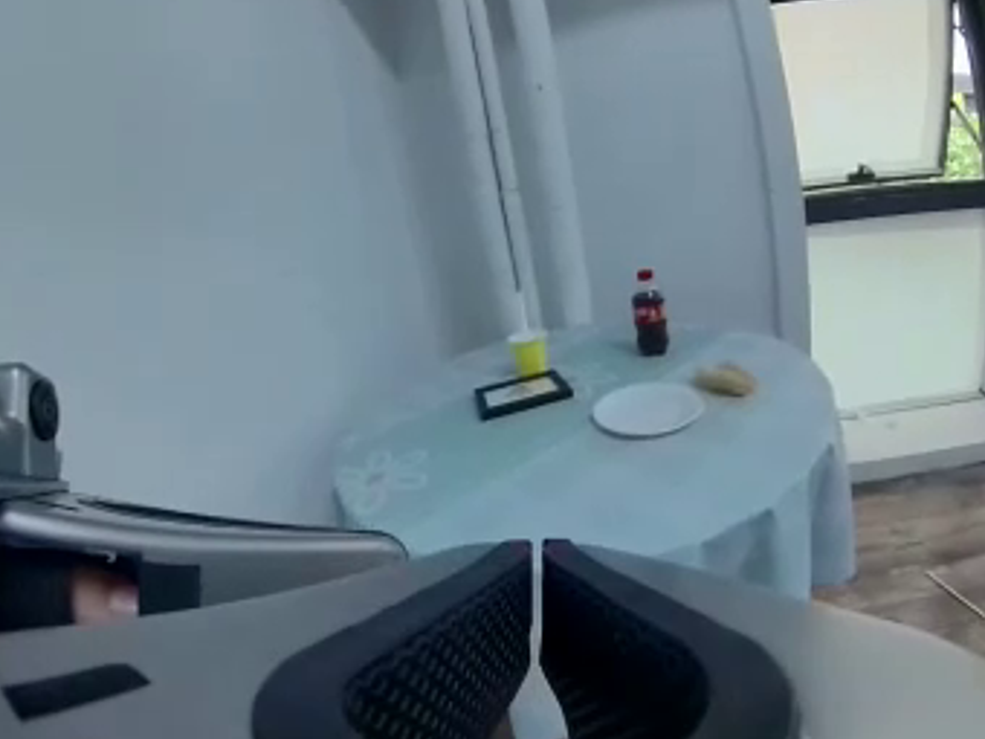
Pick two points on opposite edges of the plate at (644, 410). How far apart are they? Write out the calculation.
Real size ≈ 15.1 cm
Edge pixels: (592, 410), (702, 410)
Apparent size = 702 - 592 = 110 px
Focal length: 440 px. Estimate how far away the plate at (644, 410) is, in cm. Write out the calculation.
Distance from the camera = focal length × real size / apparent size = 440 × 15.1 / 110 = 60.4 cm
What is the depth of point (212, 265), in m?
0.644
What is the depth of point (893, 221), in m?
1.252
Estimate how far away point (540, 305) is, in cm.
115.6
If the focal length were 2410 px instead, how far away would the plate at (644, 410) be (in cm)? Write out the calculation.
Distance from the camera = focal length × real size / apparent size = 2410 × 15.1 / 110 = 330.8 cm
